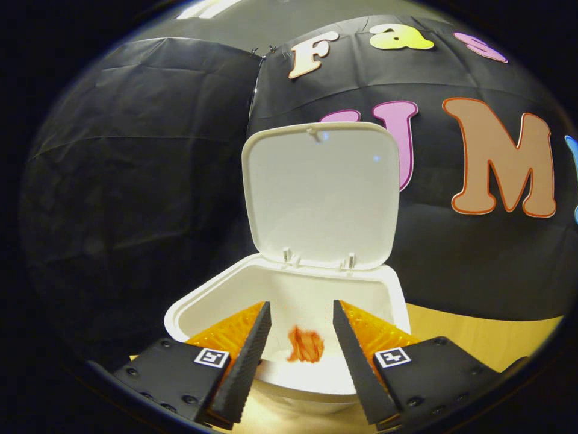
(1) Am I right that pixel (x=399, y=264) is closer to the camera than pixel (x=141, y=237), or not? Return a boolean.
Solution: true
(2) What distance is pixel (x=249, y=176) from the camera at? Use a full sentence.
Solution: The camera sees pixel (x=249, y=176) at a depth of 10.0 inches.
(3) Is distance camera to pixel (x=318, y=96) smaller than 10 inches? Return a boolean.
Solution: false
